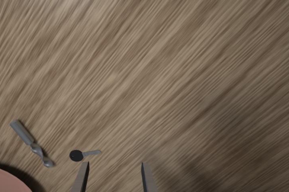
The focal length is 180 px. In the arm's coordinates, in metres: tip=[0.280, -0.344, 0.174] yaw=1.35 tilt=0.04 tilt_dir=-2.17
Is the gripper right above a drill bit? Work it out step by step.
Drill bit: pixel (30, 142)
Going straight down, the gripper lands at: (120, 99)
Offset right in the picture ≈ -0.138 m
Offset up in the picture ≈ -0.075 m
Picture right, in the arm's axes = (cos(yaw), sin(yaw)) = (cos(1.35), sin(1.35)) = (0.219, 0.976)
Picture up, in the arm's axes = (-sin(yaw), cos(yaw)) = (-0.976, 0.219)
Move = offset right * picture right + offset up * picture up = -0.138 * (0.219, 0.976) + (-0.075) * (-0.976, 0.219) = (0.043, -0.151) m
Goal = tip + move = (0.280, -0.344) + (0.043, -0.151) = (0.323, -0.495) m
Distance to move = sqrt(0.043^2 + (-0.151)^2) = 0.157 m
Lined up (within 0.02 m)? 0.157 >= 0.02, so no
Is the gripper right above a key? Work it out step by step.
Key: pixel (80, 154)
Going straight down, the gripper lands at: (120, 99)
Offset right in the picture ≈ -0.063 m
Offset up in the picture ≈ -0.104 m
Picture right, in the arm's axes = (cos(yaw), sin(yaw)) = (cos(1.35), sin(1.35)) = (0.219, 0.976)
Picture up, in the arm's axes = (-sin(yaw), cos(yaw)) = (-0.976, 0.219)
Move = offset right * picture right + offset up * picture up = -0.063 * (0.219, 0.976) + (-0.104) * (-0.976, 0.219) = (0.088, -0.084) m
Goal = tip + move = (0.280, -0.344) + (0.088, -0.084) = (0.368, -0.428) m
Distance to move = sqrt(0.088^2 + (-0.084)^2) = 0.122 m
Lined up (within 0.02 m)? 0.122 >= 0.02, so no
